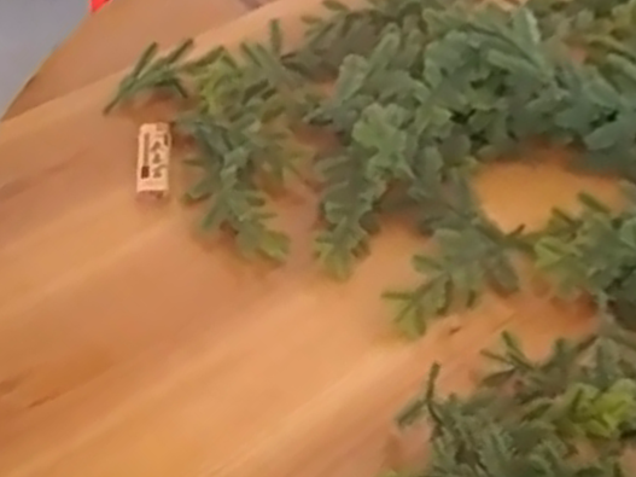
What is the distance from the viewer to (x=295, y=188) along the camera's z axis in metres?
0.610

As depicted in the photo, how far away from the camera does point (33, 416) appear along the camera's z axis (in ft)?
1.498

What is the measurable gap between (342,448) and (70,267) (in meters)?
0.208

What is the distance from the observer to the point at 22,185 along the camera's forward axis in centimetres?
58.7

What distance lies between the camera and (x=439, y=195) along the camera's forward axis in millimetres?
604

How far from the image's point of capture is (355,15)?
0.751 meters

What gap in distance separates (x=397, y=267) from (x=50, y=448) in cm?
24.5

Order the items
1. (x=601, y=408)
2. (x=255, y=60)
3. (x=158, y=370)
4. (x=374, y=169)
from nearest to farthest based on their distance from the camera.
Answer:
1. (x=601, y=408)
2. (x=158, y=370)
3. (x=374, y=169)
4. (x=255, y=60)

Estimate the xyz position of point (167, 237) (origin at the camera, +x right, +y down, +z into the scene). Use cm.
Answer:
(-10.1, -0.1, 57.2)

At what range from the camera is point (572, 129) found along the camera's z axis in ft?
2.059

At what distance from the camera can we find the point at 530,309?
0.559 metres

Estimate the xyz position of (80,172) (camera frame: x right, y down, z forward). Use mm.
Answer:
(-172, -49, 608)

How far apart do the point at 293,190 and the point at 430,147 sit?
0.304ft

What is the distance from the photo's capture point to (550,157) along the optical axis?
653mm

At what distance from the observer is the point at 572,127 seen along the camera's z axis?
0.628 metres

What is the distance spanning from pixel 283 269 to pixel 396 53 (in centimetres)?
18.8

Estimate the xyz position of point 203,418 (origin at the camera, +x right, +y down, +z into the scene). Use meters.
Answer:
(-0.063, 0.100, 0.469)

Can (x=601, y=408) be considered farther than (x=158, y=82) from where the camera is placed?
No

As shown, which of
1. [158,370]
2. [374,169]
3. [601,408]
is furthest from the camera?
[374,169]

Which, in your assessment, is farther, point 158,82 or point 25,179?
point 158,82

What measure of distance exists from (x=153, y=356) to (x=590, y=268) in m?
0.257

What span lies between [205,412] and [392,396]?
0.105 meters

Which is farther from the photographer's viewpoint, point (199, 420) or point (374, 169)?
point (374, 169)
